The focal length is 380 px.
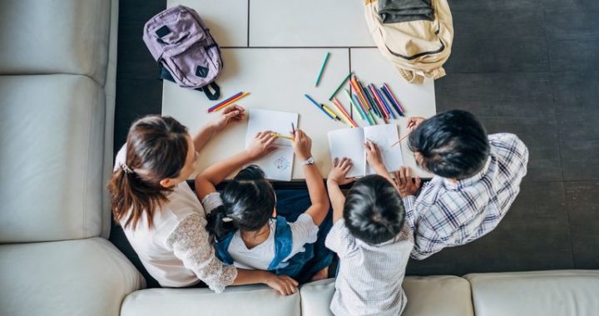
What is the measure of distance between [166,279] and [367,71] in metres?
1.16

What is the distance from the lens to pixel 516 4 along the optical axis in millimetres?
2164

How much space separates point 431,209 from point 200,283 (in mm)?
1046

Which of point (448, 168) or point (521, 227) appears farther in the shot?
point (521, 227)

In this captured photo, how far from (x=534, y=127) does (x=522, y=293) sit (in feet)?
3.31

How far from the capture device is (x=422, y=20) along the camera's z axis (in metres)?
1.54

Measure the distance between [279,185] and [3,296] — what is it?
1.07 metres

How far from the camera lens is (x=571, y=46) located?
7.02 feet

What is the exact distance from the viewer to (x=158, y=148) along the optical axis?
1.12m

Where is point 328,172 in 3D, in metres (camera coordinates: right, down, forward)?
(0.12, 0.06, 1.53)

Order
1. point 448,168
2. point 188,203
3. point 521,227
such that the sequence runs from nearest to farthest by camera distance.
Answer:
point 448,168, point 188,203, point 521,227

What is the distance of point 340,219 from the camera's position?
133 cm

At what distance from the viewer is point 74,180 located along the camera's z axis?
1523mm

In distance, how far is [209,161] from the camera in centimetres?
150

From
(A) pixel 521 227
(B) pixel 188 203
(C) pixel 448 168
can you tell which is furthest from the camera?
(A) pixel 521 227

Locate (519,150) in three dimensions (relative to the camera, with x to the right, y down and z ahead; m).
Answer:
(0.76, -0.02, 1.32)

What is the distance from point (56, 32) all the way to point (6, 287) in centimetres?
102

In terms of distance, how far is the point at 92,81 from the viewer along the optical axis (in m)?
1.69

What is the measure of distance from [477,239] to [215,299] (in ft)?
4.39

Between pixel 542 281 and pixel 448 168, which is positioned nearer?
pixel 448 168

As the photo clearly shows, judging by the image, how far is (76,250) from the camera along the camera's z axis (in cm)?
146

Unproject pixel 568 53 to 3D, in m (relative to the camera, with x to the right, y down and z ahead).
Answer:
(1.50, -0.58, 2.13)
